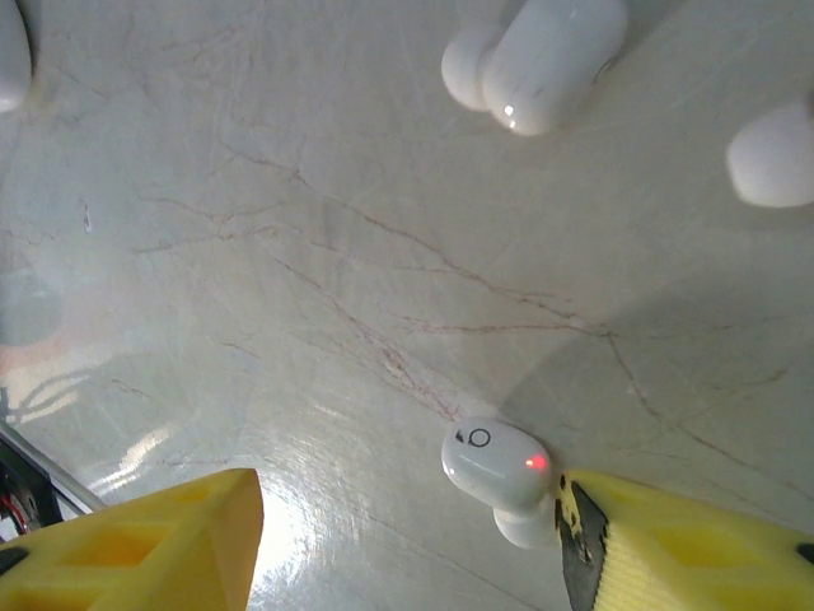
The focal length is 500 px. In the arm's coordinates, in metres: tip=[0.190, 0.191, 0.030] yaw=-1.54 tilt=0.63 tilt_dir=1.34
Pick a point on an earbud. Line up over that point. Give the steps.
Earbud: pixel (492, 461)
Spot straight below the gripper: (442, 464)
Error right in the picture ≈ 0.010 m
Error up in the picture ≈ 0.005 m
Picture right, in the arm's axes = (cos(yaw), sin(yaw)) = (cos(-1.54), sin(-1.54)) = (0.031, -1.000)
Picture up, in the arm's axes = (-sin(yaw), cos(yaw)) = (1.000, 0.031)
Move = error right × picture right + error up × picture up = 0.010 × (0.031, -1.000) + 0.005 × (1.000, 0.031) = (0.005, -0.010) m
Goal = tip + move = (0.190, 0.191) + (0.005, -0.010) = (0.195, 0.181) m
Length of the move = √(0.005² + (-0.010)²) = 0.011 m
Lined up before the move (within 0.02 m)? 0.011 < 0.02, so yes
